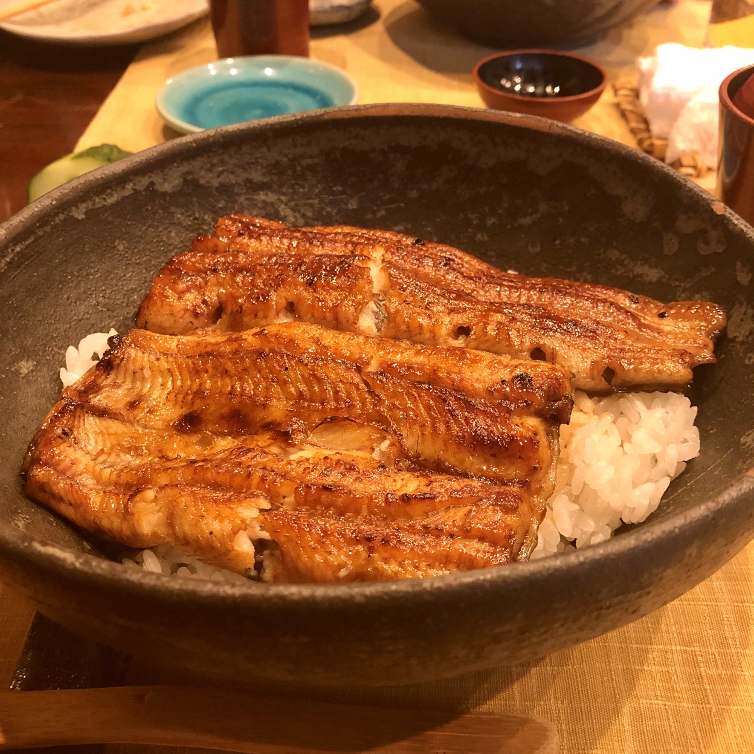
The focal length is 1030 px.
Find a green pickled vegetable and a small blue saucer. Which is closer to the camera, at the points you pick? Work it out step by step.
Green pickled vegetable: pixel (72, 168), depth ≈ 42.6 cm
Small blue saucer: pixel (251, 91), depth ≈ 48.9 cm
Compare the depths: 42.6 < 48.9
Answer: green pickled vegetable
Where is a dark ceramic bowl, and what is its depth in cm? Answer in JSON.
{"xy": [540, 83], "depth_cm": 47.3}
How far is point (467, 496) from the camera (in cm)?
28.5
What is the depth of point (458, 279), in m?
0.329
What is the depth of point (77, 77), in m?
0.567
